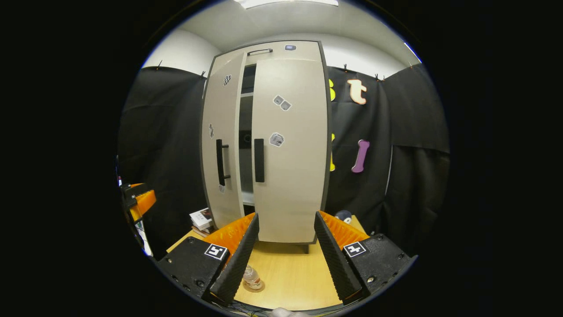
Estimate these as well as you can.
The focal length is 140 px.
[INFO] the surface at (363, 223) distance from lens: 118.8 centimeters
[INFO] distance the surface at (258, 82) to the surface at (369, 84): 120.4 centimeters
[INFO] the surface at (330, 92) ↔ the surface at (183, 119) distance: 104.9 centimeters
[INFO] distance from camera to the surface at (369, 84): 89.7 centimeters
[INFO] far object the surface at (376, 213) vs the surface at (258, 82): the surface at (376, 213)
